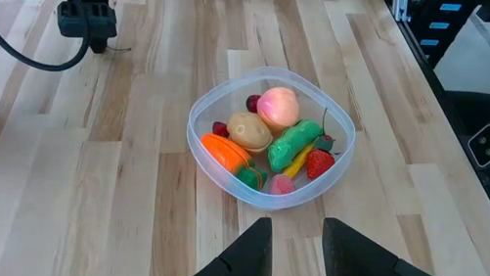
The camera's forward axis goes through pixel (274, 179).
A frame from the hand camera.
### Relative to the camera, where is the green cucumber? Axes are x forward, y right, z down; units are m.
(0.350, 0.017, -0.036)

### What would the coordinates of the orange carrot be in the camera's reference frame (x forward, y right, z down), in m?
(0.338, -0.054, -0.027)

